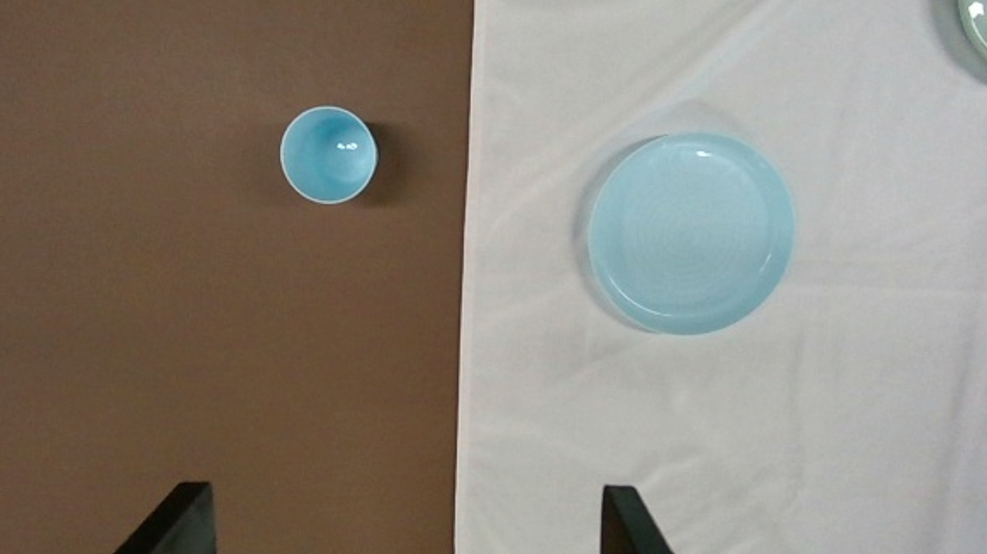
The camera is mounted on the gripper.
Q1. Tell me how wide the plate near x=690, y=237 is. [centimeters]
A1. 19 cm

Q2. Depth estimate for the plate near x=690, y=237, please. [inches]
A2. 24 in

